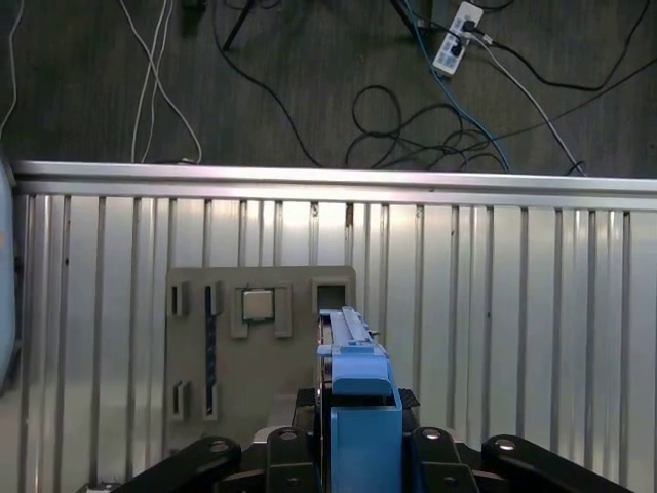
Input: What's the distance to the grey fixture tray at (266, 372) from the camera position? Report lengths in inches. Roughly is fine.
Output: 18
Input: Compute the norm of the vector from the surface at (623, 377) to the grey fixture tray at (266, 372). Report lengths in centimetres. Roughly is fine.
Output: 41
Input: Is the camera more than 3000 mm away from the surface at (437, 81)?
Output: nope
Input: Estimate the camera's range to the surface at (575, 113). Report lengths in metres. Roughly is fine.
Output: 1.33
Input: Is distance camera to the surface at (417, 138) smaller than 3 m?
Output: yep
